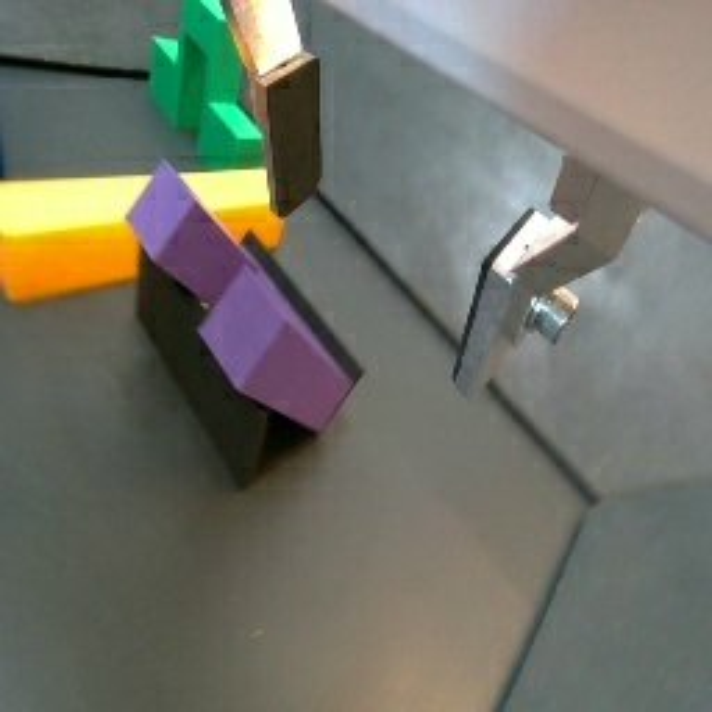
Input: From the camera, how far is the surface at (190,198)? I need it in cm.
Output: ~20.7 centimeters.
Input: How far off is the surface at (549,179) from whoever took this picture? I need it in cm.
Output: ~41.0 centimeters.
Input: Estimate the camera's range to the surface at (254,482). I need it in cm.
Output: ~24.1 centimeters.
Input: How far back from the surface at (279,535) is the surface at (463,451) along the optical axis? I need it in cm.
Output: ~9.3 centimeters.
Input: Estimate depth: the surface at (168,101). I need it in cm.
Output: ~44.7 centimeters.
Input: the camera and the surface at (251,518) less than 10 centimeters apart? (Y/N)
Output: N.
Input: Distance from the surface at (254,482) to the surface at (549,179)? I need it in cm.
Output: ~34.6 centimeters.
Input: How much is the distance from the surface at (190,198) to the surface at (279,535)? I need it in cm.
Output: ~13.5 centimeters.
